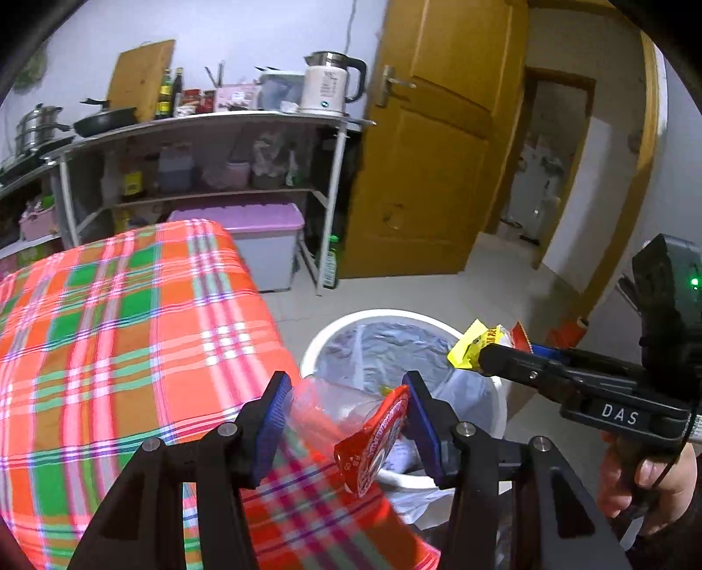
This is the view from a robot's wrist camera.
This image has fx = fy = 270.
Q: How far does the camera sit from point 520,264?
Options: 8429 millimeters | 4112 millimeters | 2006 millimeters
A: 2006 millimeters
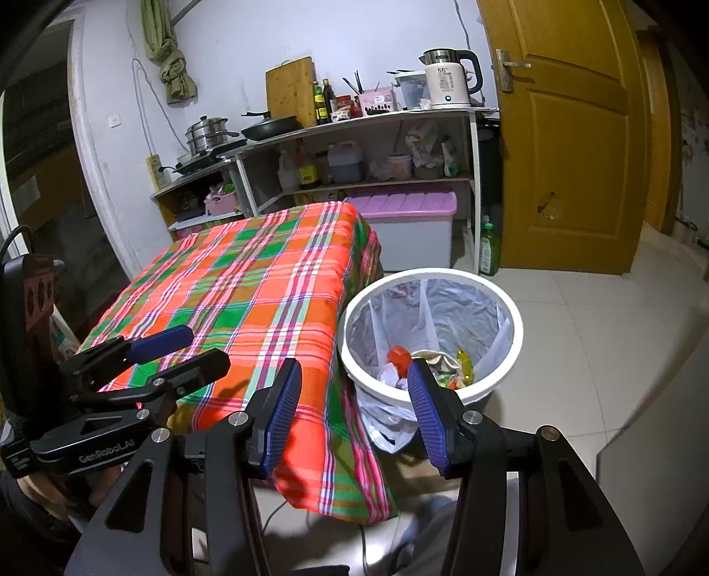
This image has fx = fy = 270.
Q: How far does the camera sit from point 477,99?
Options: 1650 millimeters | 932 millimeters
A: 932 millimeters
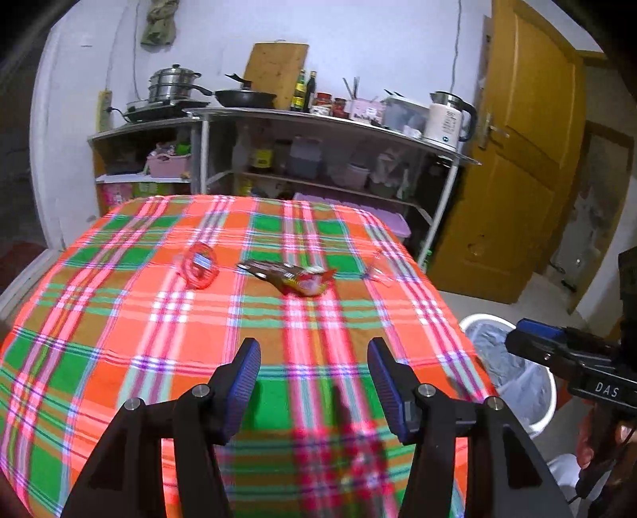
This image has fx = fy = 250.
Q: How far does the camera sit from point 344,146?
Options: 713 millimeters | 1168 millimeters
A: 1168 millimeters
